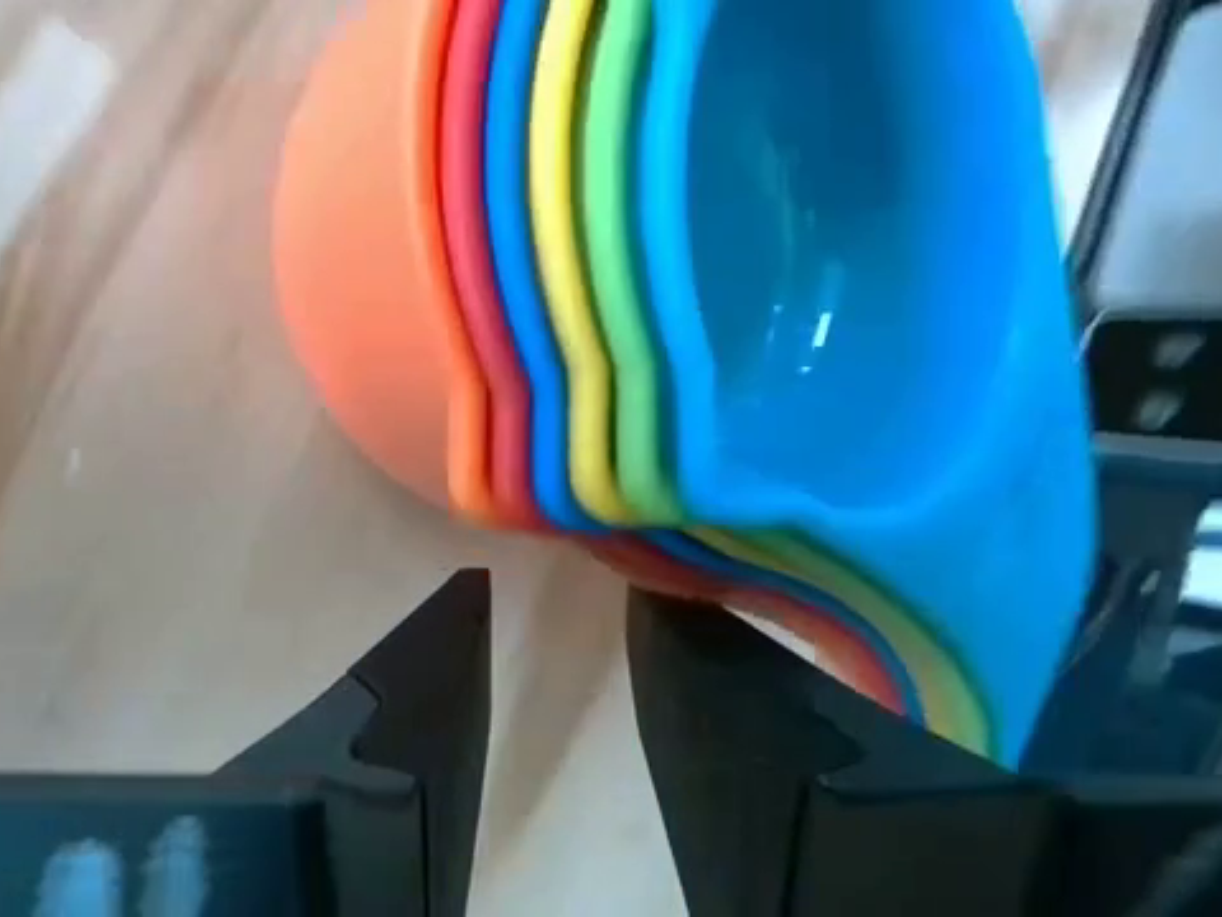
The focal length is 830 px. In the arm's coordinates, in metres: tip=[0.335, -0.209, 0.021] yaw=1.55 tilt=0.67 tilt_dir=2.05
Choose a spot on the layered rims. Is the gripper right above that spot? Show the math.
Layered rims: pixel (528, 497)
Where the gripper would land: (453, 577)
Gap right in the image: about -0.027 m, ignoring height (the point only appears right of the landing spot because of the viewpoint)
Gap up in the image: about 0.018 m
Image right, in the arm's axes = (cos(yaw), sin(yaw)) = (cos(1.55), sin(1.55)) = (0.021, 1.000)
Image up, in the arm's axes = (-sin(yaw), cos(yaw)) = (-1.000, 0.021)
Move = gap right * image right + gap up * image up = -0.027 * (0.021, 1.000) + 0.018 * (-1.000, 0.021) = (-0.019, -0.027) m
New position = tip + move = (0.335, -0.209) + (-0.019, -0.027) = (0.316, -0.236) m
Distance to move = sqrt((-0.019)^2 + (-0.027)^2) = 0.033 m
Lined up (within 0.02 m)? 0.033 >= 0.02, so no
